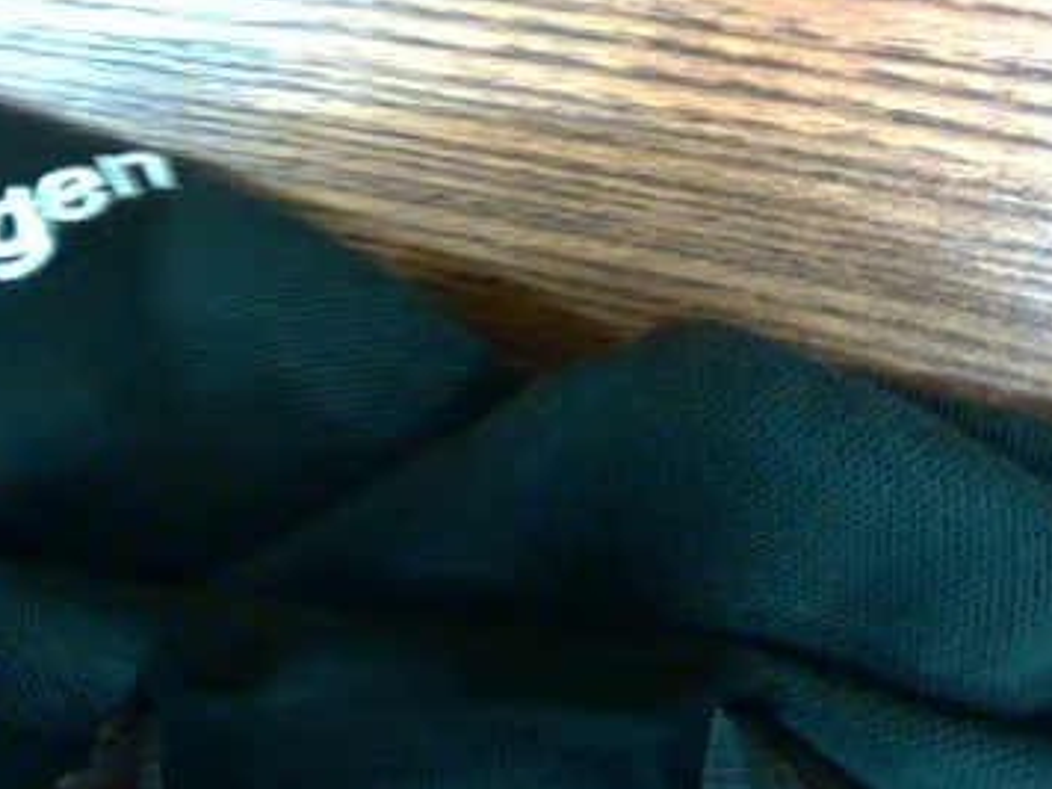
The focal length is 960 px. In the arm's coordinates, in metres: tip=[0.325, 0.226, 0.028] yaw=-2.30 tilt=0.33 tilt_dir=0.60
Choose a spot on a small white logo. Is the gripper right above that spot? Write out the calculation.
Small white logo: at (4, 249)
Where the gripper would land: (455, 751)
Gap right in the image: about -0.061 m
Gap up in the image: about 0.043 m
Image right, in the arm's axes = (cos(yaw), sin(yaw)) = (cos(-2.30), sin(-2.30)) = (-0.666, -0.746)
Image up, in the arm's axes = (-sin(yaw), cos(yaw)) = (0.746, -0.666)
Move = gap right * image right + gap up * image up = -0.061 * (-0.666, -0.746) + 0.043 * (0.746, -0.666) = (0.073, 0.017) m
Goal = tip + move = (0.325, 0.226) + (0.073, 0.017) = (0.398, 0.243) m
Distance to move = sqrt(0.073^2 + 0.017^2) = 0.075 m
Lined up (within 0.02 m)? 0.075 >= 0.02, so no
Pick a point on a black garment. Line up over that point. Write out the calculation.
Black garment: at (214, 500)
Where the gripper would land: (455, 751)
Gap right in the image: about -0.035 m
Gap up in the image: about 0.016 m
Image right, in the arm's axes = (cos(yaw), sin(yaw)) = (cos(-2.30), sin(-2.30)) = (-0.666, -0.746)
Image up, in the arm's axes = (-sin(yaw), cos(yaw)) = (0.746, -0.666)
Move = gap right * image right + gap up * image up = -0.035 * (-0.666, -0.746) + 0.016 * (0.746, -0.666) = (0.035, 0.015) m
Goal = tip + move = (0.325, 0.226) + (0.035, 0.015) = (0.360, 0.241) m
Distance to move = sqrt(0.035^2 + 0.015^2) = 0.038 m
Lined up before the move (within 0.02 m)? 0.038 >= 0.02, so no
